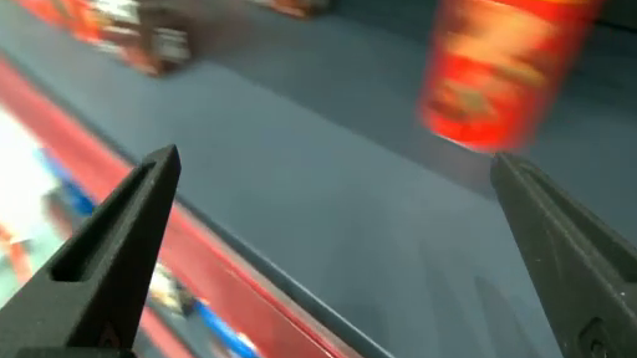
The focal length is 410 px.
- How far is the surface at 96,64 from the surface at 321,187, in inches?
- 10.8 inches
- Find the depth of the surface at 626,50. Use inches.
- It's 13.9 inches away.
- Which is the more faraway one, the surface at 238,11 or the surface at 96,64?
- The surface at 238,11.
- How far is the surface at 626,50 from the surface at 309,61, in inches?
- Straight line: 11.0 inches.
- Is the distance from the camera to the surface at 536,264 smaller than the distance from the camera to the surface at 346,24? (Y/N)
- Y
